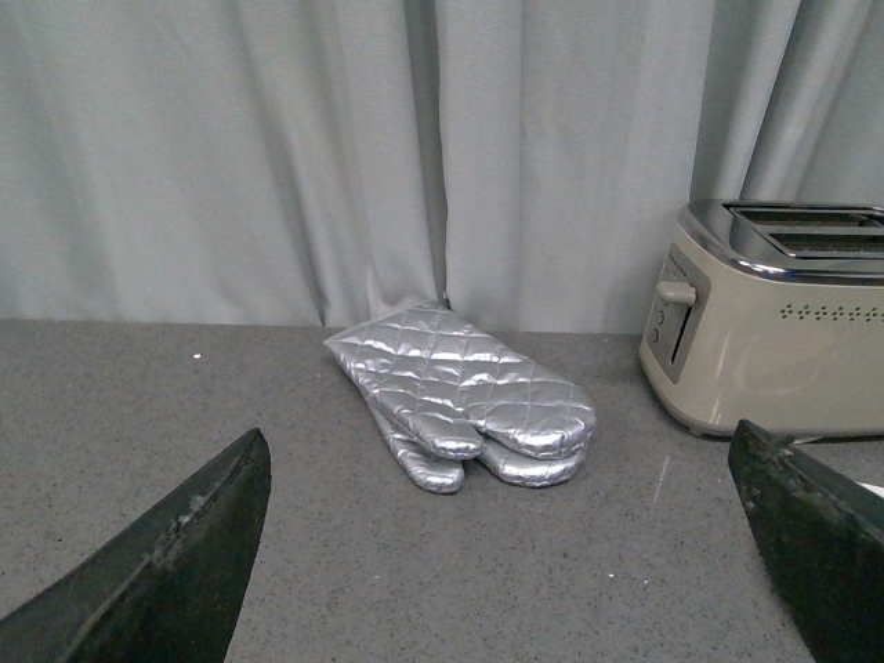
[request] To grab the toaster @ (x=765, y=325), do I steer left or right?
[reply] Right
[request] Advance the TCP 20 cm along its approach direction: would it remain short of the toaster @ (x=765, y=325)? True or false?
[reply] True
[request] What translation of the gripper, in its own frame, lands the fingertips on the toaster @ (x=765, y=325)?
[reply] 25.1 cm to the right; 14.3 cm down; 30.7 cm forward
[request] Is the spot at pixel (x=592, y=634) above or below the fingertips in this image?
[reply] Below
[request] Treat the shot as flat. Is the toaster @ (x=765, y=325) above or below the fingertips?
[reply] Above
